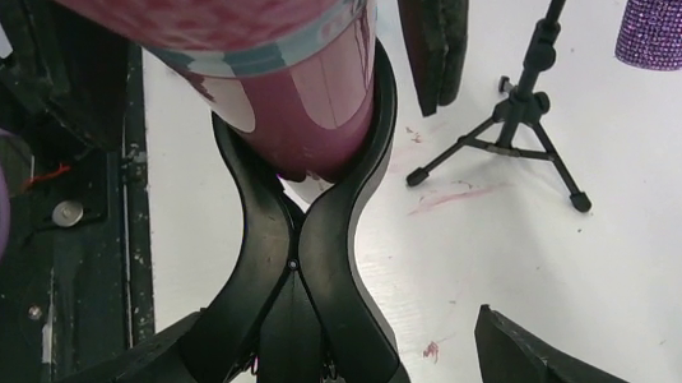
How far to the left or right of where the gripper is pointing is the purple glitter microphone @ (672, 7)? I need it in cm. Roughly 15.0 cm right for the purple glitter microphone @ (672, 7).
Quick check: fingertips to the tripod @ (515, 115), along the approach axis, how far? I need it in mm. Something like 312 mm.
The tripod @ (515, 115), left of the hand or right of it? Right!
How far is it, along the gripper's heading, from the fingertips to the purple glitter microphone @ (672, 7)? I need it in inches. That'd be 6.1 in.
